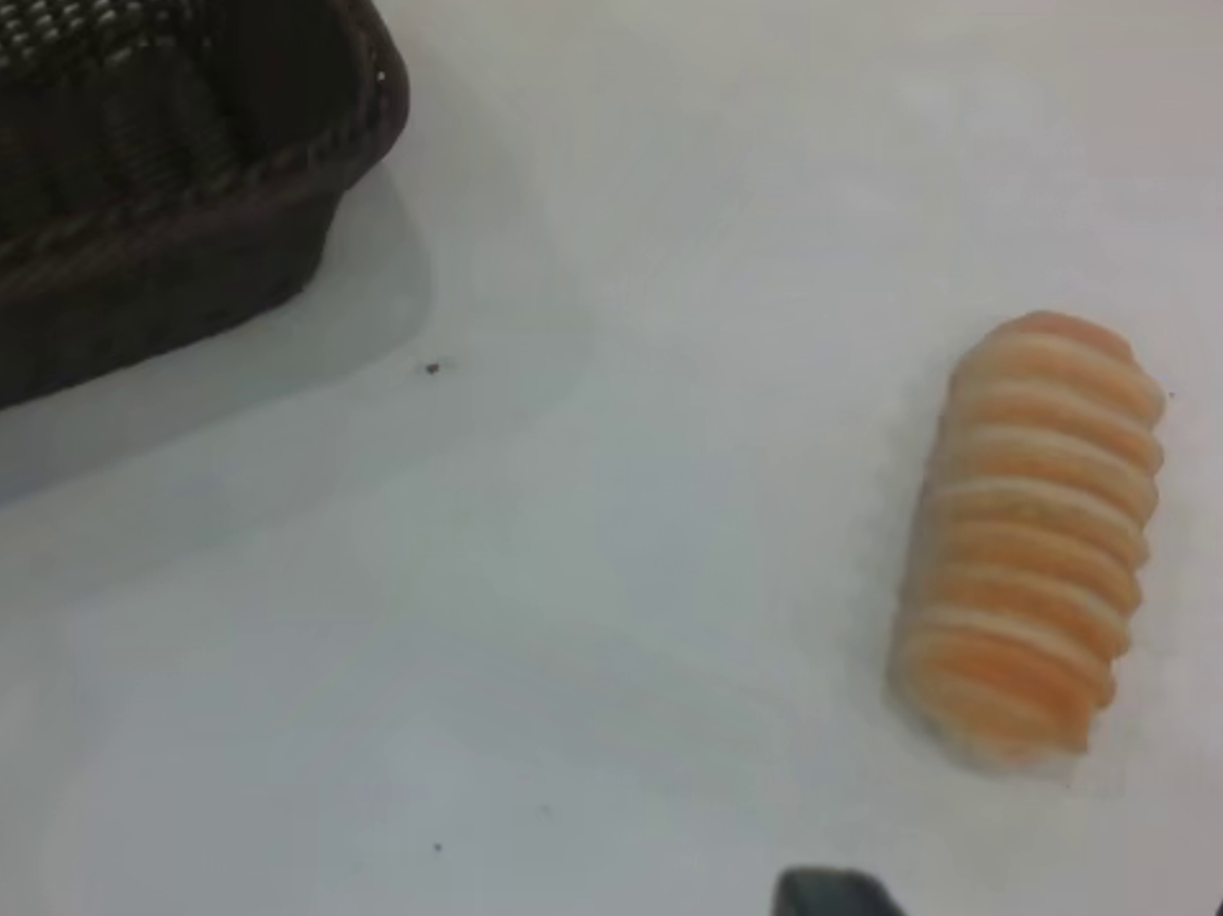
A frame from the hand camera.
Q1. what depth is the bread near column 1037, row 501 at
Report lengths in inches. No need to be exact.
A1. 17 in.

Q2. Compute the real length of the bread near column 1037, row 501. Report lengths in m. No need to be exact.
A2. 0.14 m.

